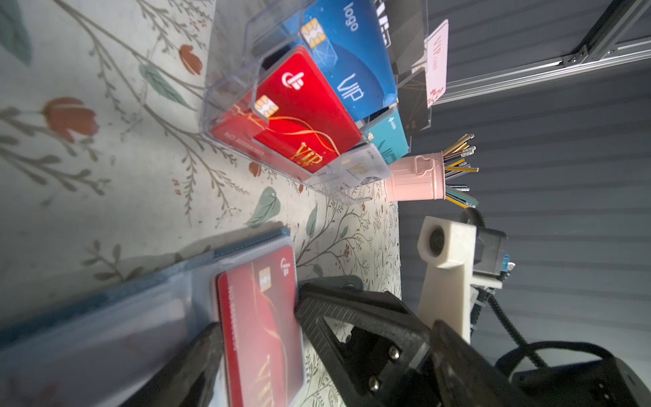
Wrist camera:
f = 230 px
### To slide the pink VIP card @ (437, 40) until it touches the red credit card @ (310, 132), which way, left or right, must the pink VIP card @ (437, 40) be pushed as seen in the image?
left

### In the picture, if the red credit card @ (310, 132) slid a little to the right, would the sideways gap between the red credit card @ (310, 132) and the pink VIP card @ (437, 40) widen?
no

### If the arm drove the camera straight at either of the pink VIP card @ (437, 40) or the red VIP card @ (256, 289) at the same speed, which would leave less time to stop before impact?
the red VIP card

